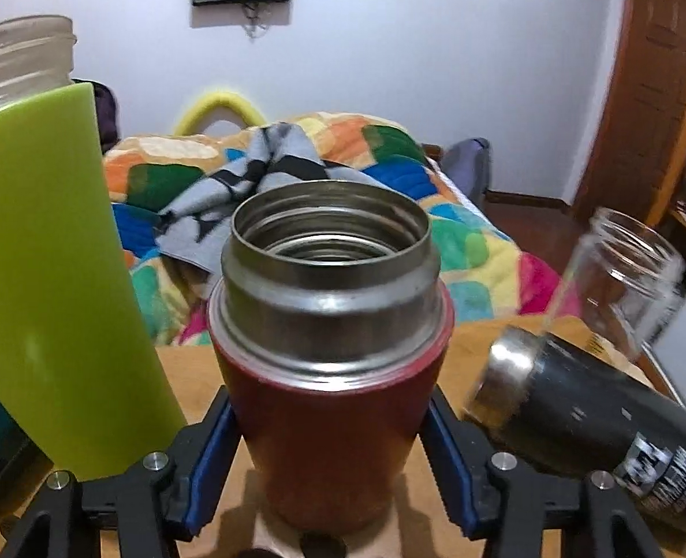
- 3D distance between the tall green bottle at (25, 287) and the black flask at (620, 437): 211 mm
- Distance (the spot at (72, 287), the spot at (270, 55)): 1554 mm
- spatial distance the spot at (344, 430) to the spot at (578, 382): 119 mm
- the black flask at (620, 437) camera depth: 110 mm
